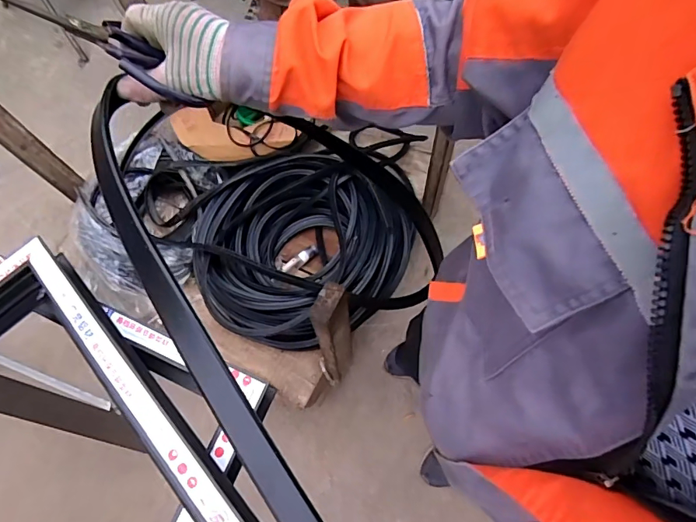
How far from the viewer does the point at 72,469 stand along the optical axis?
4.315 ft

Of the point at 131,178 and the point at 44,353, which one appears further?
the point at 44,353

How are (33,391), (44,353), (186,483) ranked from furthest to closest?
(44,353) → (33,391) → (186,483)

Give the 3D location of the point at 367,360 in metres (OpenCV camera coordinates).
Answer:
(0.054, 0.309, 1.438)

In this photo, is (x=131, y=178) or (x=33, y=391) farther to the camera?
(x=131, y=178)

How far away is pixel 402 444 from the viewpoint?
1315 mm

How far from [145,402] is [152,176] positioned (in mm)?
971

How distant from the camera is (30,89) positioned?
193.4cm

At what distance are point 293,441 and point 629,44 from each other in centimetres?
124.4

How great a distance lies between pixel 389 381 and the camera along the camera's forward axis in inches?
55.17

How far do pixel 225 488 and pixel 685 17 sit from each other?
559 mm

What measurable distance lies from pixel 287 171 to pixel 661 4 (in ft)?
3.87

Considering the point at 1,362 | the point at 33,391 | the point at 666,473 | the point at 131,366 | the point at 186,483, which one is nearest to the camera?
the point at 666,473

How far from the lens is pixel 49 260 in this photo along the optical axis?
658mm

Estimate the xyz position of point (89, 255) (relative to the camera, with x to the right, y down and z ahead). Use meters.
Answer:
(-0.725, -0.014, 1.220)

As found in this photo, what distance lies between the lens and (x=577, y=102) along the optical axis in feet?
0.79

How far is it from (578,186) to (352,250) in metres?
0.98

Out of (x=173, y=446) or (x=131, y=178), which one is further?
(x=131, y=178)

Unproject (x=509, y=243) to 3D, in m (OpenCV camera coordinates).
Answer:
(0.089, -0.010, 0.268)

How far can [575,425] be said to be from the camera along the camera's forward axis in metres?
0.28

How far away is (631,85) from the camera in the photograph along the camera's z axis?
21.9 centimetres

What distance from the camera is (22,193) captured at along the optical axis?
1.83 m

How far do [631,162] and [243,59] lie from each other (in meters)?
0.29
